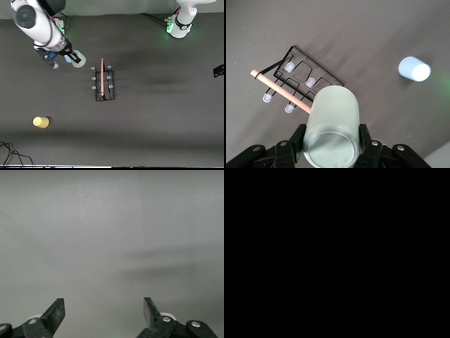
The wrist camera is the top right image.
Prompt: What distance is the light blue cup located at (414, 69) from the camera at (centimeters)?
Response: About 41.1 cm.

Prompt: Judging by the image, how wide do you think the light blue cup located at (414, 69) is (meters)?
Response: About 0.068 m.

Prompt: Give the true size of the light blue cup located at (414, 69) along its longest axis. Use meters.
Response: About 0.104 m.

